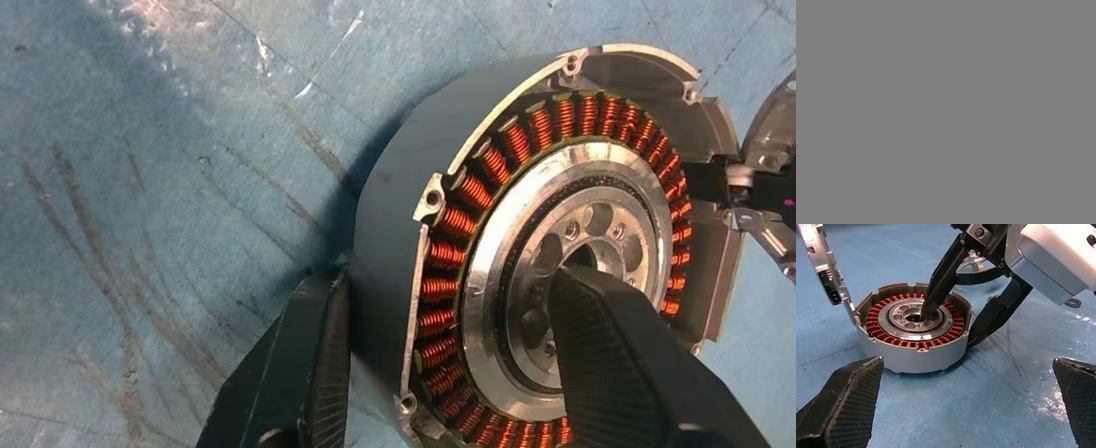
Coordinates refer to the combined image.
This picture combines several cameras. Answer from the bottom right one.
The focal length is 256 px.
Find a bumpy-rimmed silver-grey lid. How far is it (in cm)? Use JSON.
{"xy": [818, 257], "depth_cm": 12.9}
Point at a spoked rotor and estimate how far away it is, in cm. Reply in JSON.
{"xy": [900, 318], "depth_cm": 19.9}
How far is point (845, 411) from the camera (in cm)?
6.8
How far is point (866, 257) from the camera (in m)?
0.363
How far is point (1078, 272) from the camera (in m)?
0.114
